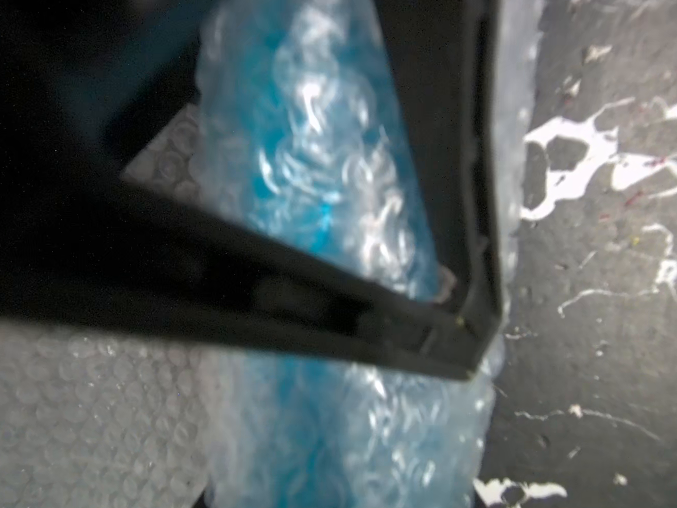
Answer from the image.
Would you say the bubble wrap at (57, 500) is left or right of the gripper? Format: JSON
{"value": "left"}
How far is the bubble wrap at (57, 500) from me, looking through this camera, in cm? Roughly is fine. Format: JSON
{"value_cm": 16}
